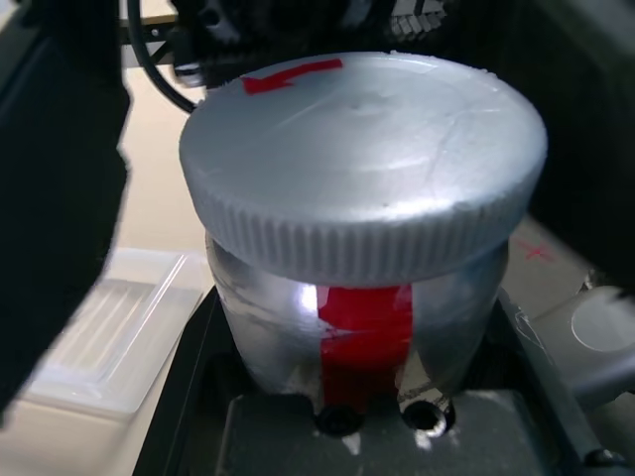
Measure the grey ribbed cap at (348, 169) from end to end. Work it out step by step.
True size ≈ 5.1 cm
Endpoints: (184, 169), (540, 169)
Size in pixels = 540 − 184 = 356 px
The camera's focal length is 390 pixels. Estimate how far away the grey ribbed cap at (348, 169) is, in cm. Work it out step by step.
Depth = focal length × true size ÷ size in pixels = 390 × 5.1 ÷ 356 = 5.6 cm
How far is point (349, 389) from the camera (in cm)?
7.1
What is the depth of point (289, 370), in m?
0.07
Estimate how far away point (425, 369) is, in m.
0.07
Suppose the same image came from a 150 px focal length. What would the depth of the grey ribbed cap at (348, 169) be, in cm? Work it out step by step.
Depth = focal length × true size ÷ size in pixels = 150 × 5.1 ÷ 356 = 2.1 cm
